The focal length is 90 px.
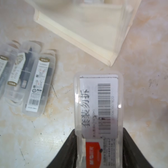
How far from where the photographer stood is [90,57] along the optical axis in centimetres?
23.3

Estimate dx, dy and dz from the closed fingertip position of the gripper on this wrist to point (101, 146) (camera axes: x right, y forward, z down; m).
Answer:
(-0.003, -0.019, -0.001)

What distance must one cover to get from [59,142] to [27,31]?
26.7 centimetres

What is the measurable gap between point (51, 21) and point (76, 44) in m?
0.09

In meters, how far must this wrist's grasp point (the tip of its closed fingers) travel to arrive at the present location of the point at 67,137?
0.15

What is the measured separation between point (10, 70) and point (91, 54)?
0.19m

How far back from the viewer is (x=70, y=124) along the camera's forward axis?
220 millimetres

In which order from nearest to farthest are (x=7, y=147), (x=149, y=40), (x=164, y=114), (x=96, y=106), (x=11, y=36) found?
(x=96, y=106) < (x=164, y=114) < (x=149, y=40) < (x=7, y=147) < (x=11, y=36)

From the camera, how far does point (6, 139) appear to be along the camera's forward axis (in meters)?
0.24

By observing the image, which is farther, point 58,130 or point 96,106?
point 58,130

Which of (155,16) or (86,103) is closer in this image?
(86,103)

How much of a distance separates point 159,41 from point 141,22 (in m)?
0.07

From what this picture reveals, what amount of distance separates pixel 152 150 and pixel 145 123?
53mm

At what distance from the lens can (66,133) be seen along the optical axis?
0.719ft

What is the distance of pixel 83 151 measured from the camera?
7.8 cm

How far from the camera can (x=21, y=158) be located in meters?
0.23

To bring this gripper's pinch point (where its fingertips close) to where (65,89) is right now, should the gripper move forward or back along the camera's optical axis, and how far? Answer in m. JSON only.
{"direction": "forward", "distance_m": 0.138}

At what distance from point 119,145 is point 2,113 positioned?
0.890ft

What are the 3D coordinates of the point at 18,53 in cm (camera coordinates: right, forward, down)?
(-15.1, 24.7, -6.7)

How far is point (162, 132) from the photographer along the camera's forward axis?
0.606 feet

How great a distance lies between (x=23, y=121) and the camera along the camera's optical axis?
23.8cm

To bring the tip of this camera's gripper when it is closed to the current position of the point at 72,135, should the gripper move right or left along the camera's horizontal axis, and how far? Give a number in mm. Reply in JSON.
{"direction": "left", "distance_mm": 26}

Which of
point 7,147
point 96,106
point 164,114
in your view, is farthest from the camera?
point 7,147

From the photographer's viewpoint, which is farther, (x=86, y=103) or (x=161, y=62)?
(x=161, y=62)

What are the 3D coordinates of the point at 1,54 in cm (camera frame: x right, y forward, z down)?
(-18.5, 25.0, -6.3)

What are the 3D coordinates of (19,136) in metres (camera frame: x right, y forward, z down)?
(-0.136, 0.235, 0.106)

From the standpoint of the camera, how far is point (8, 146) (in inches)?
9.27
